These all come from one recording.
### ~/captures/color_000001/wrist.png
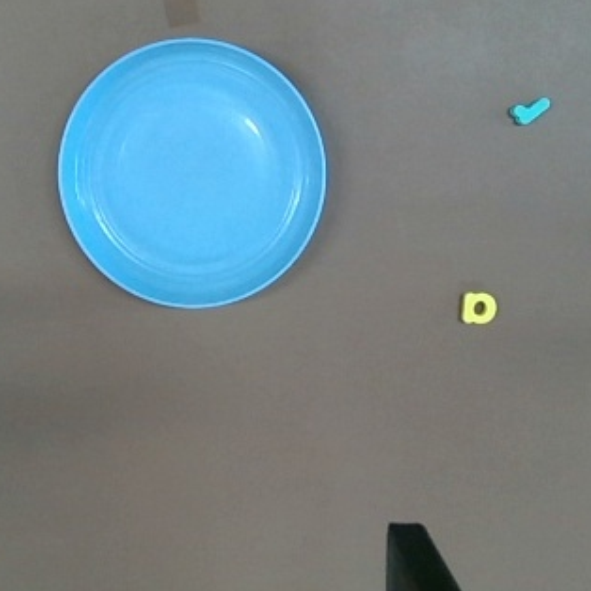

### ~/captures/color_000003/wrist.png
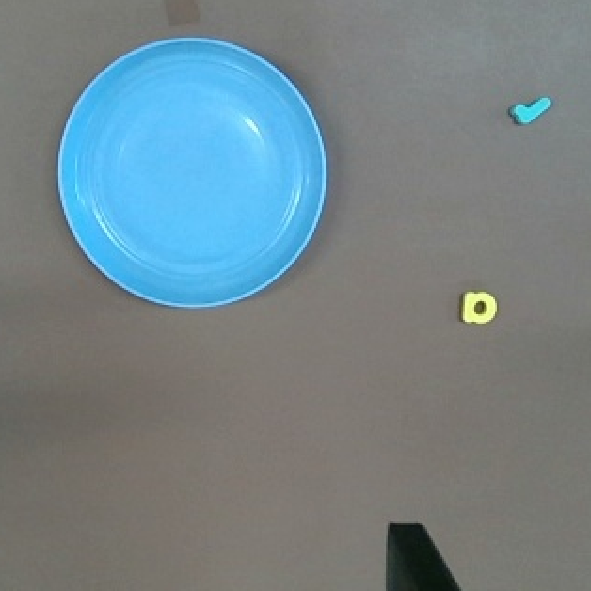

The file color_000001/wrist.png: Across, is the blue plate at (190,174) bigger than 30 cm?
no
